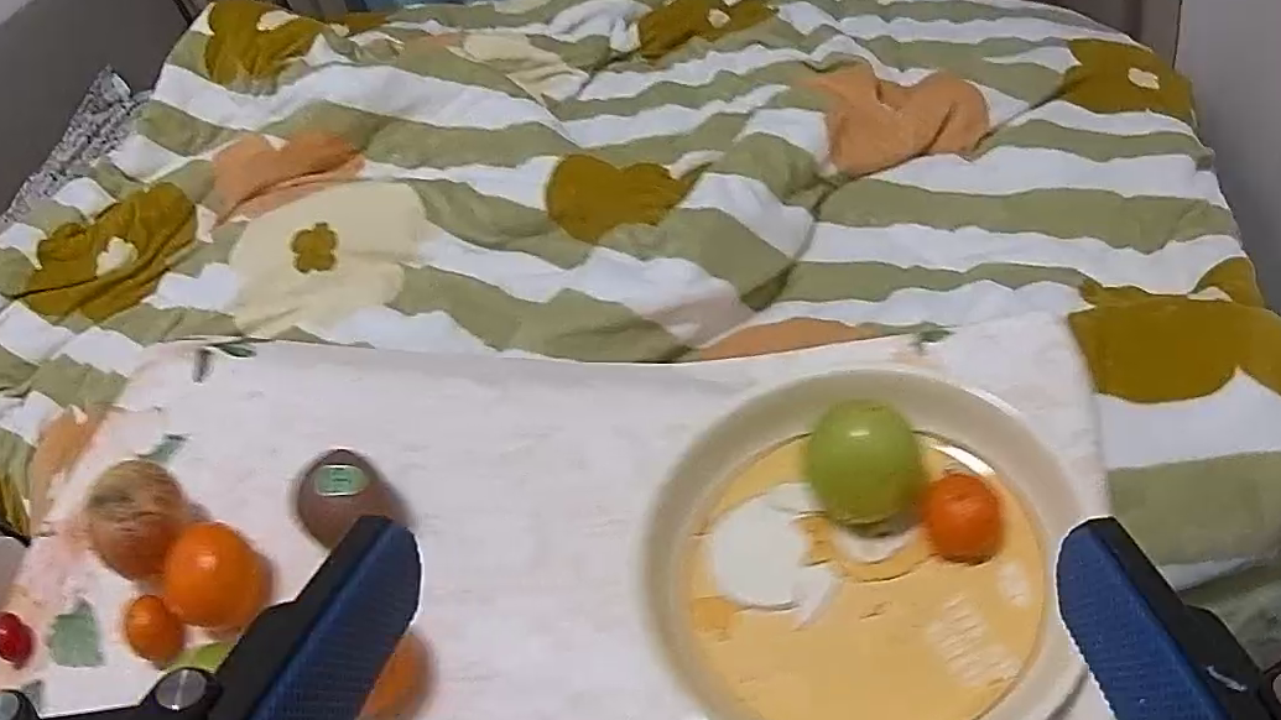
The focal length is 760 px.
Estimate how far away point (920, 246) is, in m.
0.753
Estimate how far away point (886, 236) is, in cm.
77.4
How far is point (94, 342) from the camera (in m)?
0.765
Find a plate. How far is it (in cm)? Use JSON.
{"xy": [948, 413], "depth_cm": 35.2}
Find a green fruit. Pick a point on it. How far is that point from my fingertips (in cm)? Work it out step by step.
Where the fingertips would meet: pixel (739, 523), depth ~ 12.9 cm
Green fruit: pixel (865, 463), depth ~ 30.9 cm
Forward = object depth - fingertip depth = 30.9 - 12.9 = 18.0 cm
Right of the fingertips ~ 5.4 cm
Down from the fingertips ~ 2.6 cm
Total distance = sqrt(forward**2 + right**2 + down**2) = sqrt(18.0**2 + 5.4**2 + 2.6**2) = 19.0 cm
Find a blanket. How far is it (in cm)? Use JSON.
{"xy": [844, 207], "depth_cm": 81.4}
